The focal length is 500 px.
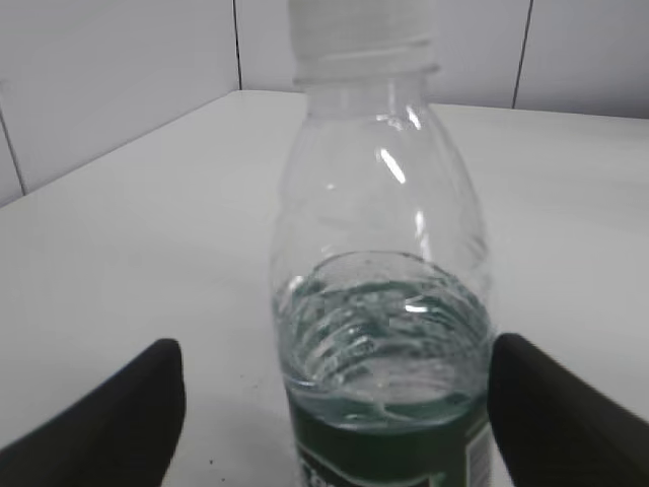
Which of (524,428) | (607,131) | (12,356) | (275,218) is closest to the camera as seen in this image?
(524,428)

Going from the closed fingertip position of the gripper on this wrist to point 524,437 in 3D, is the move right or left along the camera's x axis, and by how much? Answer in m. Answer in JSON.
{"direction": "right", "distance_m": 0.037}

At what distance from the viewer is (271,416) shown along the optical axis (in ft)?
0.67

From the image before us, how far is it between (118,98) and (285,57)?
0.29 metres

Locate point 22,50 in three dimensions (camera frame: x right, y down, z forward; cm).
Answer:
(-23.6, -13.8, 39.3)

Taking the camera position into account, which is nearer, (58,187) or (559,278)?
(559,278)

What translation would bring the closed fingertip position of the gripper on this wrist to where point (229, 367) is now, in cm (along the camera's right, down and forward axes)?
(-4.6, 2.9, 11.0)

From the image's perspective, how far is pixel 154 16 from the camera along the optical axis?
1.756 ft

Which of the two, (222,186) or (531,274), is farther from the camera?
(222,186)

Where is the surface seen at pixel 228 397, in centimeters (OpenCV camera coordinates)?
(-4.1, 7.3, 21.5)

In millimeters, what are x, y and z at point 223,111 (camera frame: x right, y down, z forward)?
(-125, -143, 618)

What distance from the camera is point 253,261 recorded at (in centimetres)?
31.3

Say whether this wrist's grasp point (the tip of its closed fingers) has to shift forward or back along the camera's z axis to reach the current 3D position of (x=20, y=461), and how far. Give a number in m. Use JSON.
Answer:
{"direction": "back", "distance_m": 0.048}

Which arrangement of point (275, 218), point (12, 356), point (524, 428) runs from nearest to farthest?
point (524, 428), point (12, 356), point (275, 218)

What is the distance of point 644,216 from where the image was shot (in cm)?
36.1

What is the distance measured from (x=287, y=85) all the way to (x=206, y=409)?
1.963 feet

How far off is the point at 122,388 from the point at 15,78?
38.7 cm

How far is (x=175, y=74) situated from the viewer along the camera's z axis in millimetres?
578

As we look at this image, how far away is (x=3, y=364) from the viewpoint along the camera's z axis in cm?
23.3

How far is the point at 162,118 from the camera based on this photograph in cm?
56.3

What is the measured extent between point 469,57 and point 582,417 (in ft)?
2.07

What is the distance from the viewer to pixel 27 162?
40.8cm

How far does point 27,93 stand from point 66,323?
235 millimetres

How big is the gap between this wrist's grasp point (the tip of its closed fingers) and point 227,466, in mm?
93

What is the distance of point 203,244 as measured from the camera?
333 mm

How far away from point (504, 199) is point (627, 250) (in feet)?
0.32

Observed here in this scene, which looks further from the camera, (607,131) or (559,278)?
(607,131)
